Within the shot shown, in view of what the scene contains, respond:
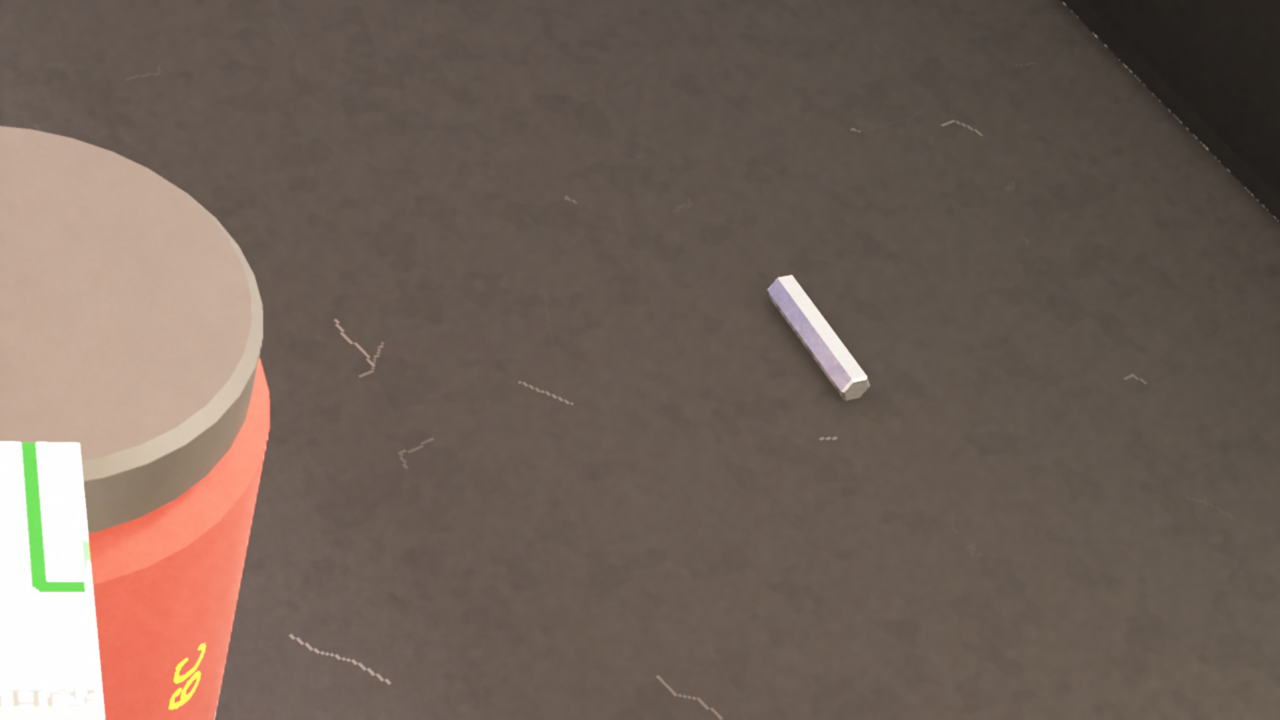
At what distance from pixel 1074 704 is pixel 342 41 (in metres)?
0.225

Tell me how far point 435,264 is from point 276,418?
0.197 feet

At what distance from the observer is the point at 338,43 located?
0.694 metres

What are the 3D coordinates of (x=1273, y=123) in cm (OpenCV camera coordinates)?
(14.1, -5.3, 70.0)

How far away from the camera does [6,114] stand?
2.138ft

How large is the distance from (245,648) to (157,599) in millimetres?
102

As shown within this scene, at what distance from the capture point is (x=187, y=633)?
1.547 feet

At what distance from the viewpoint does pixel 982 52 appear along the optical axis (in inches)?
29.32

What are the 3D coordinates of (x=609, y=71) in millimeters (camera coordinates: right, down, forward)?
(-7, -65, 707)

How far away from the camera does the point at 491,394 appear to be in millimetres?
620

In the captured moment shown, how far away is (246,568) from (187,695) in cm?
8.9

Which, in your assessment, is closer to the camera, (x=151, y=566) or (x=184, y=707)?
(x=151, y=566)

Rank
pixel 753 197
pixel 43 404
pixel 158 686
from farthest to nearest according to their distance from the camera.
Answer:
1. pixel 753 197
2. pixel 158 686
3. pixel 43 404

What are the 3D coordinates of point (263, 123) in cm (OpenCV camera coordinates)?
(-8.0, -5.0, 66.7)

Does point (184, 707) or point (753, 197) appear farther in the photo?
point (753, 197)

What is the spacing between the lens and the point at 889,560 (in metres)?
0.610

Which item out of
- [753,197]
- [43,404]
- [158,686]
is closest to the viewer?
[43,404]

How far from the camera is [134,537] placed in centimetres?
44.9

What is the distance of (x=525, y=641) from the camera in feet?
1.882

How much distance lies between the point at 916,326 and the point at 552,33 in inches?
4.50

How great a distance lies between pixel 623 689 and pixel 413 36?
7.57 inches

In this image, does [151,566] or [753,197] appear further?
[753,197]

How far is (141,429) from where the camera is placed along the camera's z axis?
1.448ft
